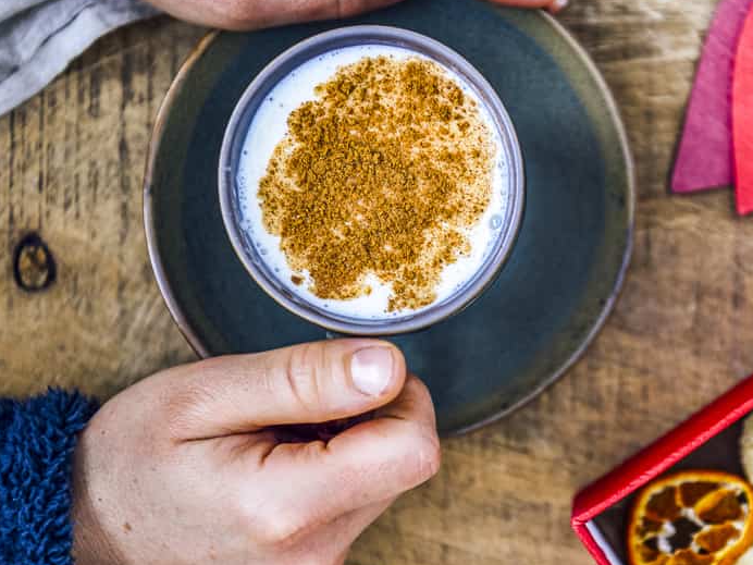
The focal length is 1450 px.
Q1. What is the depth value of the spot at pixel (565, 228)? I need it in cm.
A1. 45.6

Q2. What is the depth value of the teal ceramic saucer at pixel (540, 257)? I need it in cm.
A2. 45.6

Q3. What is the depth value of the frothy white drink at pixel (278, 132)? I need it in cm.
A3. 42.6

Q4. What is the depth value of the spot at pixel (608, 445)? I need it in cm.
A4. 48.3

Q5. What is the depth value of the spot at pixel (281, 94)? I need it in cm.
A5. 42.7

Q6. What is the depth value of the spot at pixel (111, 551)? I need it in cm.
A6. 44.0

